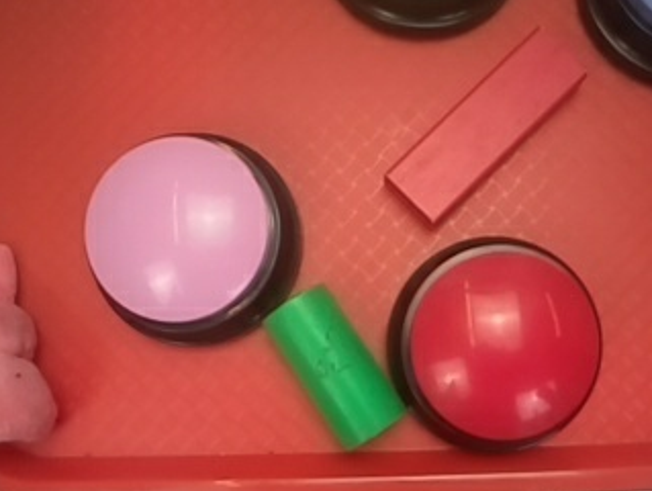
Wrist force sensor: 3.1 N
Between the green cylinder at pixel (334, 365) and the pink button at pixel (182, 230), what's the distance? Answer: approx 76 millimeters
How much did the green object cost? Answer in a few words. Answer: Can't tell from the photo.
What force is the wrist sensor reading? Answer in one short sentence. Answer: The wrist force sensor reads 3.1 N.
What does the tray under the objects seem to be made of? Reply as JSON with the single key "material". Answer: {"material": "plastic"}
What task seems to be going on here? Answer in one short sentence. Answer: The robot may be handling or pressing things on a tray, though the exact task isn't clear.
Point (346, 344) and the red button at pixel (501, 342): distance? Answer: Around 60 millimeters.
